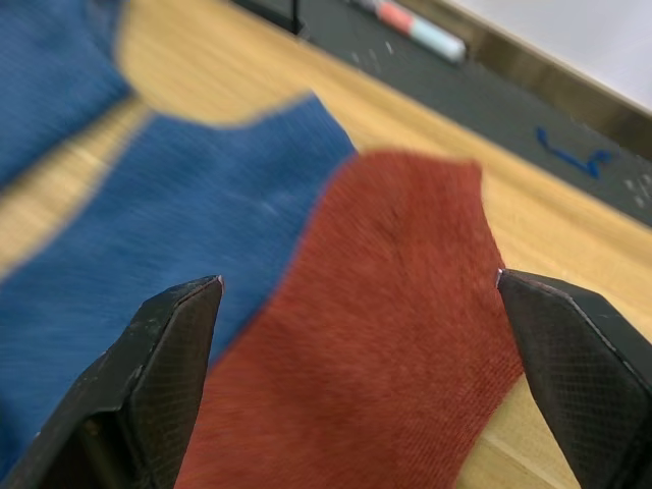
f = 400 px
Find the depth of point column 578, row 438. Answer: 7.0 cm from the camera.
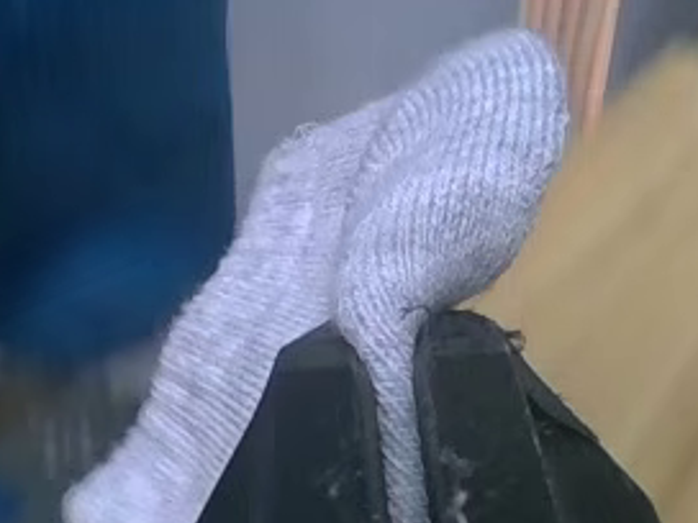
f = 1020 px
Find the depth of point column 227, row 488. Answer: 7.6 cm from the camera.
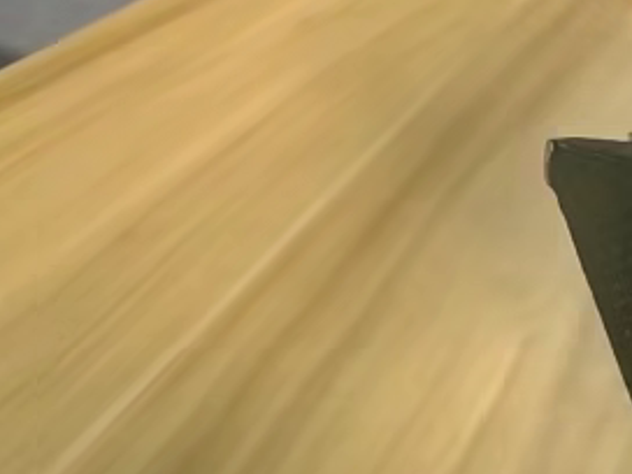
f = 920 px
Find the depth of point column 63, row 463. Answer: 22.2 cm from the camera.
